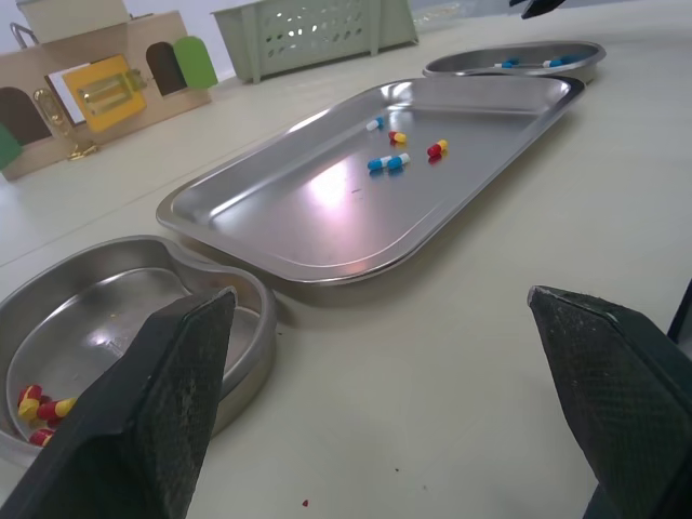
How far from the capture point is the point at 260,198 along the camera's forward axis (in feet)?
1.066

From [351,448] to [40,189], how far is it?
1.599 ft

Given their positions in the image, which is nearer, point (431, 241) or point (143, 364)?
point (143, 364)

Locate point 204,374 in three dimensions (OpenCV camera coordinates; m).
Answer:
(-0.028, 0.023, 0.081)

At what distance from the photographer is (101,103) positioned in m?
0.536

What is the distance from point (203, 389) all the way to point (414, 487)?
0.080 metres

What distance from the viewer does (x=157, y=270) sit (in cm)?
24.9

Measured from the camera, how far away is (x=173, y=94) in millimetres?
626

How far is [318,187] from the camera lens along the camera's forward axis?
0.319 meters

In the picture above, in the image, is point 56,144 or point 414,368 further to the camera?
point 56,144

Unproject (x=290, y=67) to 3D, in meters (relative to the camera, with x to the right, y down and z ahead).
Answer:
(-0.104, -0.316, 0.707)

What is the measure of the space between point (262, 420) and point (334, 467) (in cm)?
3.4

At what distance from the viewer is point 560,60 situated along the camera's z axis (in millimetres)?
435

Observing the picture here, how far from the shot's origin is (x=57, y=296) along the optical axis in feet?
0.791

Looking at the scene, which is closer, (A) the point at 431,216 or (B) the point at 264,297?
(B) the point at 264,297

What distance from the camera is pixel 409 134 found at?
37.3 cm

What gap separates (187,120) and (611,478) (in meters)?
0.631
